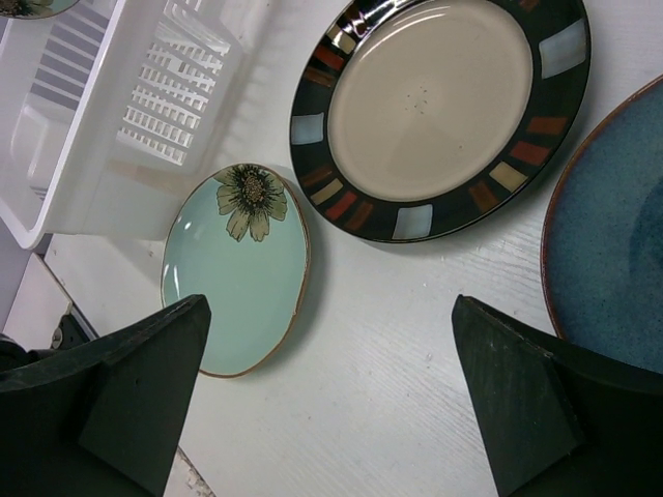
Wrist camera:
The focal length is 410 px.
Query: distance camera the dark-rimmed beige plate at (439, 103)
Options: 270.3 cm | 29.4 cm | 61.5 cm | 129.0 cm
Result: 29.4 cm
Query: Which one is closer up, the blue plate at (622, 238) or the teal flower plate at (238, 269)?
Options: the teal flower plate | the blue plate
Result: the blue plate
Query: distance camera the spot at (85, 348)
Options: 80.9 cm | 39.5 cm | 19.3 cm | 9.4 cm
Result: 9.4 cm
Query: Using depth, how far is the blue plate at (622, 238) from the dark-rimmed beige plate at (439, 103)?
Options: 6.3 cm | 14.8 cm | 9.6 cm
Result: 14.8 cm
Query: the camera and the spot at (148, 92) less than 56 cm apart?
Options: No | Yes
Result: Yes
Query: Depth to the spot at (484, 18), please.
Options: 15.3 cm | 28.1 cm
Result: 28.1 cm
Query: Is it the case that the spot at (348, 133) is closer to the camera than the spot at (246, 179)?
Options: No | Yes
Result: Yes
